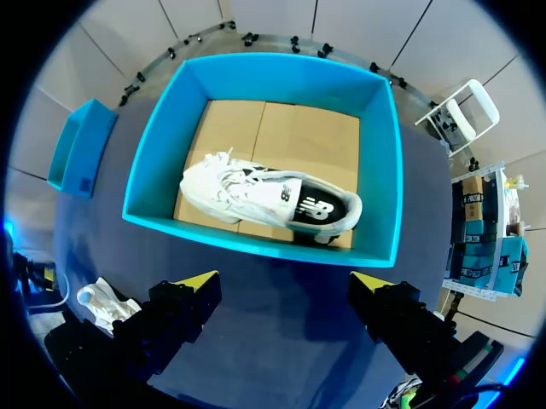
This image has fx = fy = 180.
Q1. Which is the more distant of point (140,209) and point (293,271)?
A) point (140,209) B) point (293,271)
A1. B

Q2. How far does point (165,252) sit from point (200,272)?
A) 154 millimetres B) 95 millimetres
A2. B

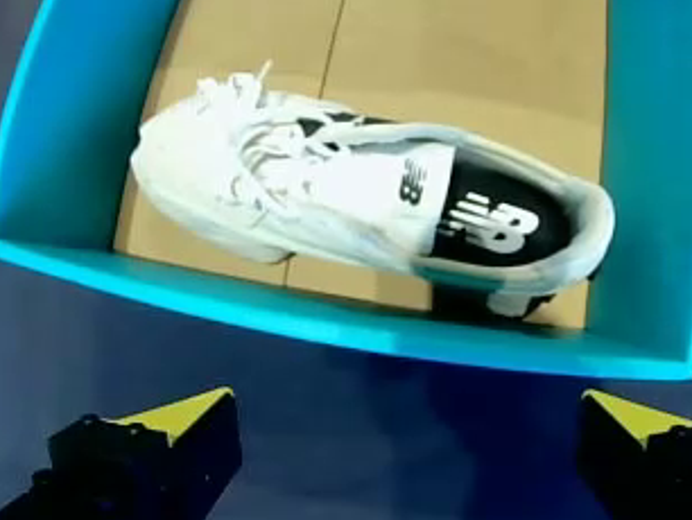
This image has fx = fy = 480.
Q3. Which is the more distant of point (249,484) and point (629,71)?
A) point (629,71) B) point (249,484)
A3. B

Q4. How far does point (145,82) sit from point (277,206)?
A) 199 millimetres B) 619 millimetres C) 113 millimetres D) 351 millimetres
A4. A

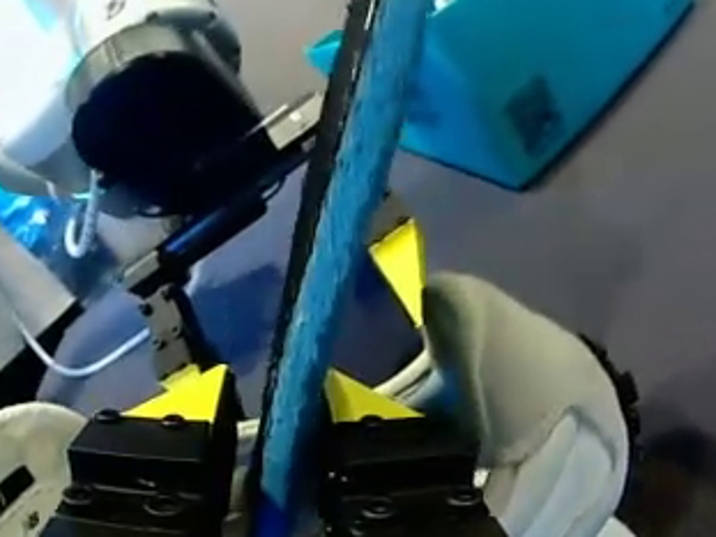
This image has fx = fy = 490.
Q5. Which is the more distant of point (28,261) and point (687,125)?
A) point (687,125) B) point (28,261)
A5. B

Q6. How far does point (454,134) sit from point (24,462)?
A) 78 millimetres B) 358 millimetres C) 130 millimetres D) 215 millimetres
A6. B

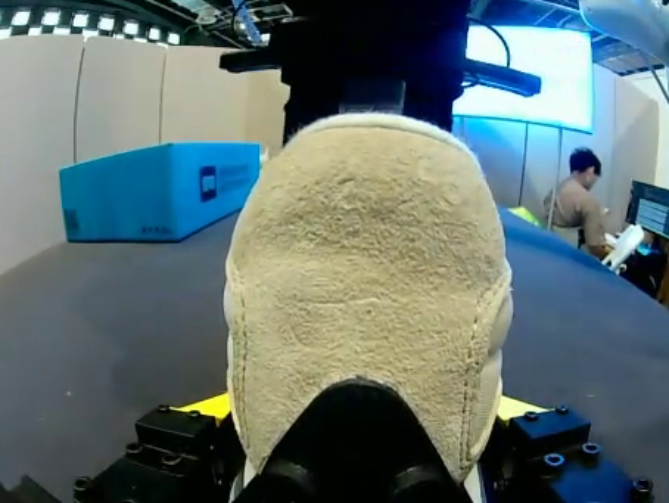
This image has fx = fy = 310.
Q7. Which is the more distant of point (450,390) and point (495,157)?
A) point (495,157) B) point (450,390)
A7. A

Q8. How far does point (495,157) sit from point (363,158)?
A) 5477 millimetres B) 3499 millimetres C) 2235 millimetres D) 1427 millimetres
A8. C

